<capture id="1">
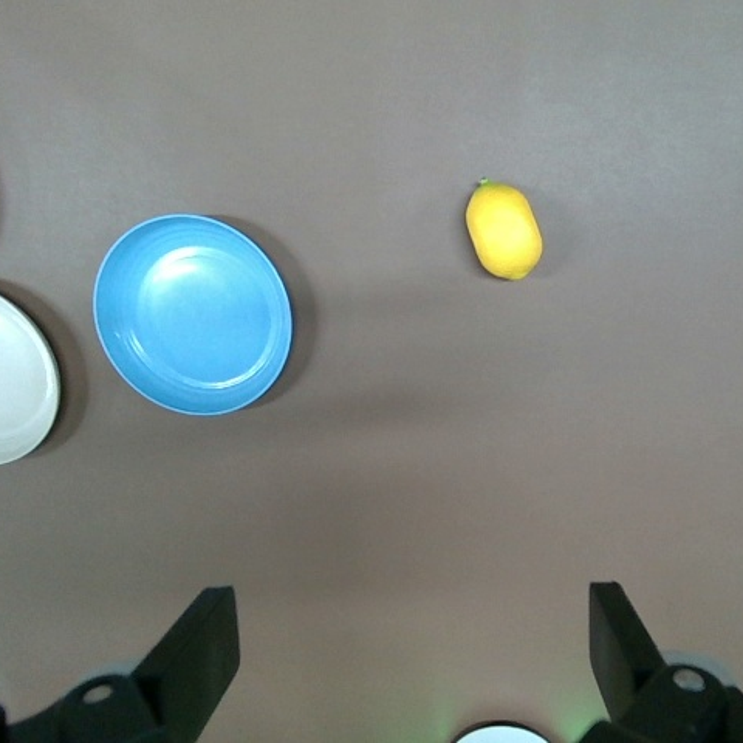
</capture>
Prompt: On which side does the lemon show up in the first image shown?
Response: Right.

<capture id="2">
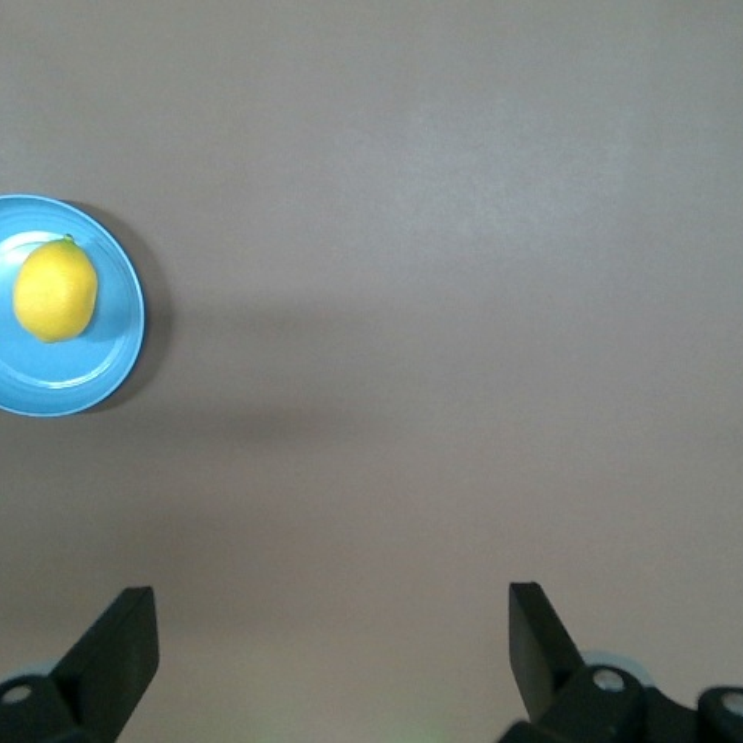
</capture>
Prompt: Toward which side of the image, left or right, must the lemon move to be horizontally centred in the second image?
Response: Right.

